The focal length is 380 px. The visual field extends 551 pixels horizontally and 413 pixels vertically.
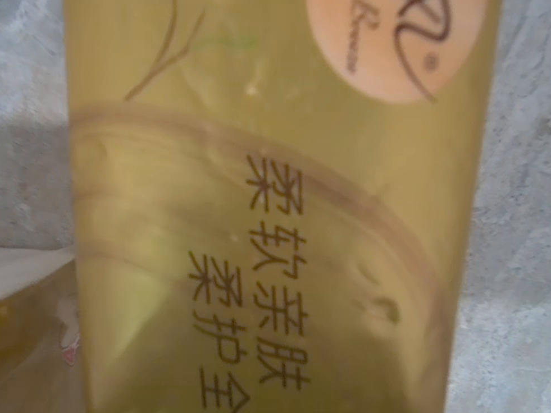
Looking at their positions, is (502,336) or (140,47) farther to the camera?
(502,336)

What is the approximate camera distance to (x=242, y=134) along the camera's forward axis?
0.064 meters

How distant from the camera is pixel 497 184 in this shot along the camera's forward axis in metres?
0.152

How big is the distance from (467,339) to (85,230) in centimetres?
15.1

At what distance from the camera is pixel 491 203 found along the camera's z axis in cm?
15.2

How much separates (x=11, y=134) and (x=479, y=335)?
19.9cm

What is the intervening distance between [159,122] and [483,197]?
133mm

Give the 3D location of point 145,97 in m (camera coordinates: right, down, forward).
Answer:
(-0.022, -0.017, 0.063)

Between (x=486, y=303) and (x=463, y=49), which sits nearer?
(x=463, y=49)

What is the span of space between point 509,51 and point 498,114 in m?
0.020

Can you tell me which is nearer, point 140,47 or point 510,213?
point 140,47

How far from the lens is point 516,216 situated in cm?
15.3

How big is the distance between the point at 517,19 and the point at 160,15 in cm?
13.7

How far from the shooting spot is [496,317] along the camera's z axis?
0.515 feet

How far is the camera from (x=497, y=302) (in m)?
0.156

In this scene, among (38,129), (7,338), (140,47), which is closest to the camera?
(140,47)

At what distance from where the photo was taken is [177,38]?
0.062m

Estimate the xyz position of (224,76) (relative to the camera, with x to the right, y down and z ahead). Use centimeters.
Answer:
(-0.9, -2.0, 6.3)

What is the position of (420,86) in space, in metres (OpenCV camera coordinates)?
(0.023, -0.018, 0.064)

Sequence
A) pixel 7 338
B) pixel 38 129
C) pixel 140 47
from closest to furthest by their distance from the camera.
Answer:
pixel 140 47 → pixel 7 338 → pixel 38 129

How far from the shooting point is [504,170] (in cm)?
15.1

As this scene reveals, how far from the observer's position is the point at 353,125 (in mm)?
64
